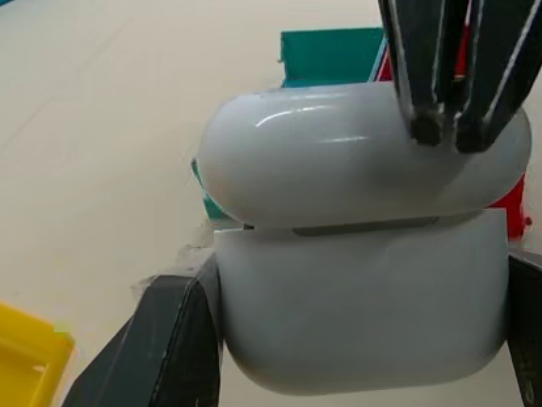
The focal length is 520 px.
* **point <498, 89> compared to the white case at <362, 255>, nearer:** point <498, 89>
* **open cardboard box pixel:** open cardboard box not visible
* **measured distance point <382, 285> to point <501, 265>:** 0.02 m
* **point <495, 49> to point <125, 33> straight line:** 0.58 m
